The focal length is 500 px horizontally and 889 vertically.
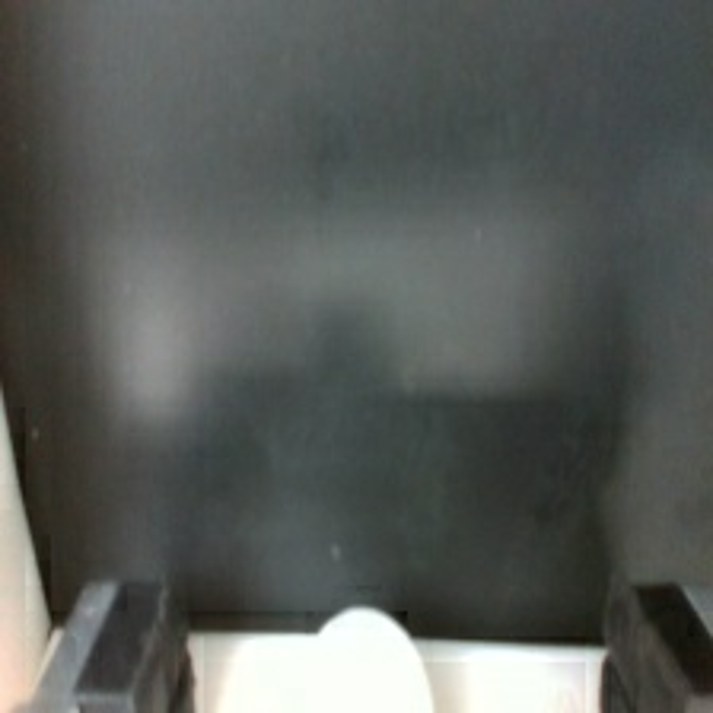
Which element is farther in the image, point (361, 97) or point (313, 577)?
point (313, 577)

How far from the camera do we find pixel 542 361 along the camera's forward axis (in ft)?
0.278

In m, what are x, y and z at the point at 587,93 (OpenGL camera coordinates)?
(0.033, 0.021, -0.073)

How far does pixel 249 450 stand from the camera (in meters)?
0.087

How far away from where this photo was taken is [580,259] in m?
0.080

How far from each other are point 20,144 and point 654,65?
9.0cm

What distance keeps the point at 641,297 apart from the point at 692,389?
16 millimetres

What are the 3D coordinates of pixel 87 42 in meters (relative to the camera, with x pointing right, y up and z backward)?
(-0.037, 0.023, -0.068)

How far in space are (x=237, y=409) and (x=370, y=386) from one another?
0.023 m

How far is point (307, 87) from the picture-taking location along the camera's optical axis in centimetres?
7.1

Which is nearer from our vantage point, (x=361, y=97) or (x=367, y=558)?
(x=361, y=97)

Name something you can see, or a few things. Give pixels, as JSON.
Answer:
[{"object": "rounded bump", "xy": [367, 663]}]

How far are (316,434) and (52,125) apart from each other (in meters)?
0.047

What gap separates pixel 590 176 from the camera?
0.076 m

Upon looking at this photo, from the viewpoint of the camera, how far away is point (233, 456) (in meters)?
0.087

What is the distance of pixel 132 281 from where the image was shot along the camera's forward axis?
3.05 inches

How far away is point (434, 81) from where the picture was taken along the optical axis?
71 millimetres

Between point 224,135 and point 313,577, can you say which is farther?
point 313,577
